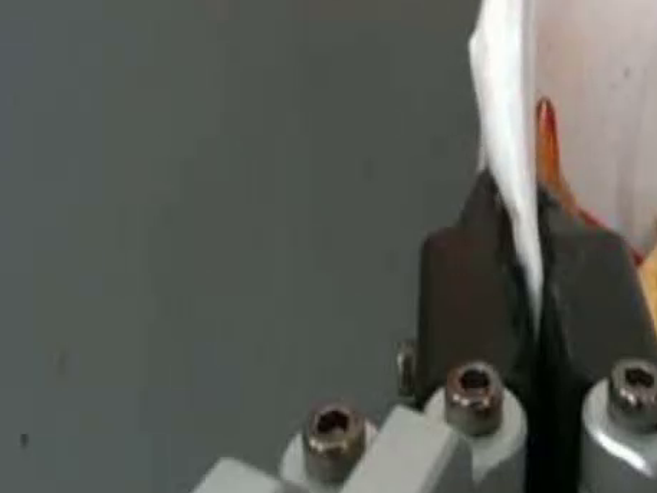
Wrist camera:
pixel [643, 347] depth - 9 centimetres.
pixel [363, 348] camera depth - 22 centimetres.
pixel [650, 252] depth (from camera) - 18 centimetres.
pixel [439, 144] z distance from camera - 26 centimetres.
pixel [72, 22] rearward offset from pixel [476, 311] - 17 centimetres.
